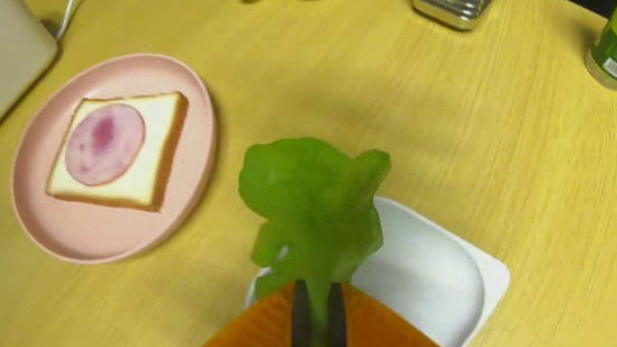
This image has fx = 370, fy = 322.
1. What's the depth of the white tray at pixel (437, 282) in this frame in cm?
21
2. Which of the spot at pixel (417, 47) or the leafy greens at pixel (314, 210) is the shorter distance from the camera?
leafy greens at pixel (314, 210)
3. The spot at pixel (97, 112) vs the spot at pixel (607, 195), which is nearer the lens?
spot at pixel (607, 195)
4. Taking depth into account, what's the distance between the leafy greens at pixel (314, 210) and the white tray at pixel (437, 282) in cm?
11
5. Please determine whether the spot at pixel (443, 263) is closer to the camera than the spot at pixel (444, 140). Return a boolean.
True
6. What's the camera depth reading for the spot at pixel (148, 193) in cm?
24
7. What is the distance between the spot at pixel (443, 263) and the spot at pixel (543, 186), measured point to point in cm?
11
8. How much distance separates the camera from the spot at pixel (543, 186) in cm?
23
